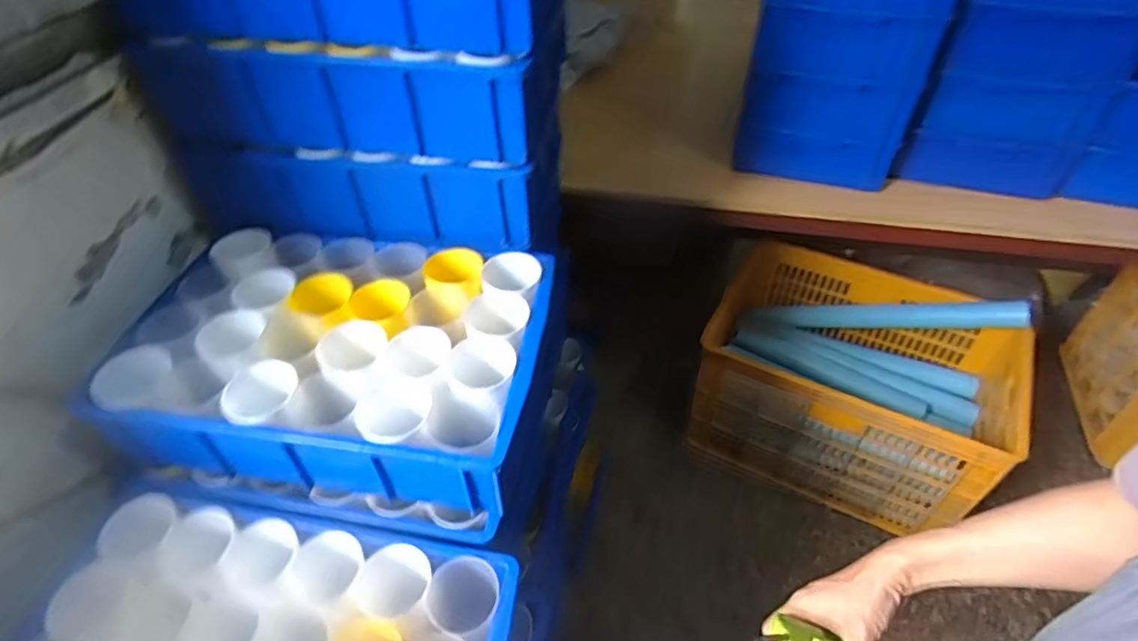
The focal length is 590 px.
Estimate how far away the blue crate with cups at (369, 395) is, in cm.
63.3
